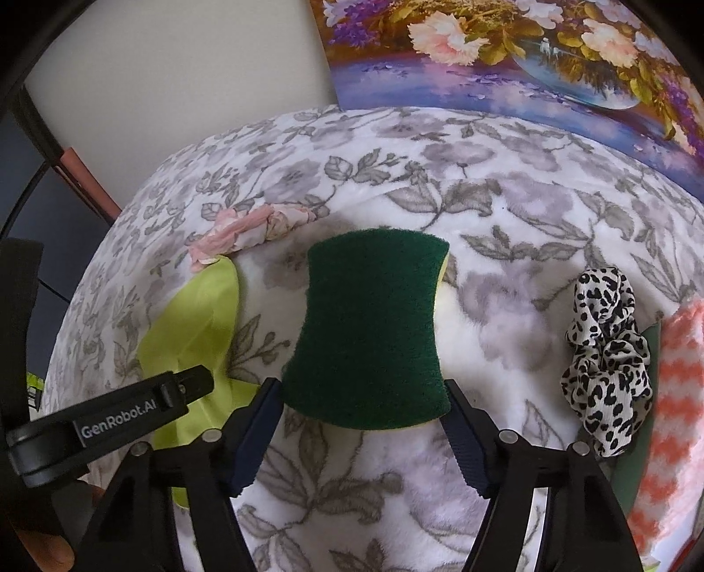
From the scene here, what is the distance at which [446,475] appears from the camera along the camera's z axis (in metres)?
0.105

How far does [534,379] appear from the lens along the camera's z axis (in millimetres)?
112

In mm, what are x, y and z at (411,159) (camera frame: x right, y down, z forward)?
(47, -131, 207)

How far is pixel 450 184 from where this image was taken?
16.3 cm

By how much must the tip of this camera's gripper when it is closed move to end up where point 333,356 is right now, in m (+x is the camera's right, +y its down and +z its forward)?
(-0.011, -0.017, -0.018)

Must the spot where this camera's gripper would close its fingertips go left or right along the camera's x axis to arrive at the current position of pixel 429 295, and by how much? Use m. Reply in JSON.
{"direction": "right", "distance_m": 0.030}

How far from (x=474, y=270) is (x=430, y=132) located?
17.4 centimetres

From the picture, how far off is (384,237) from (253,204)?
16.4 centimetres

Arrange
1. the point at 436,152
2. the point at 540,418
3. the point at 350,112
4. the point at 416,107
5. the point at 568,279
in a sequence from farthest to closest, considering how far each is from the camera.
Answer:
the point at 350,112 > the point at 416,107 > the point at 436,152 > the point at 568,279 > the point at 540,418

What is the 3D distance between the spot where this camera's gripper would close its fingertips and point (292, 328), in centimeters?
5.6

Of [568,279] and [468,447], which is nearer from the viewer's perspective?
[468,447]

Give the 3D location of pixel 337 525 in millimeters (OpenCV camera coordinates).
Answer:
(-10, 107, 104)

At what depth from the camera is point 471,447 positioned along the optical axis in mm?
72

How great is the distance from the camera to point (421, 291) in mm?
115

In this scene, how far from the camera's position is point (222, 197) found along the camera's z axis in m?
0.260

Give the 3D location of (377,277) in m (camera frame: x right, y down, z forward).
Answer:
(0.010, -0.015, 0.122)

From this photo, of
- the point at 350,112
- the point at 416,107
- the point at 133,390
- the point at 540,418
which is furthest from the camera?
the point at 350,112

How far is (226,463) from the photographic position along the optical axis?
6.1 cm

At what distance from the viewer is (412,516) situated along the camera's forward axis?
0.099 metres

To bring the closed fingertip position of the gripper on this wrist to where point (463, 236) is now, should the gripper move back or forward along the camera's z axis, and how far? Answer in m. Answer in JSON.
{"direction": "forward", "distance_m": 0.030}

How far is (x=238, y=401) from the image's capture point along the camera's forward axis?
0.138m

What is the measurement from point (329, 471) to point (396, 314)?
8.5 cm

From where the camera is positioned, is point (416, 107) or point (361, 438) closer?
point (361, 438)

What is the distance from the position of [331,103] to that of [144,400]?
443 millimetres

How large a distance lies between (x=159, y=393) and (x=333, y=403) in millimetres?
71

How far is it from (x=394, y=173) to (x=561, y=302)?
0.525ft

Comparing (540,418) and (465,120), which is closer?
(540,418)
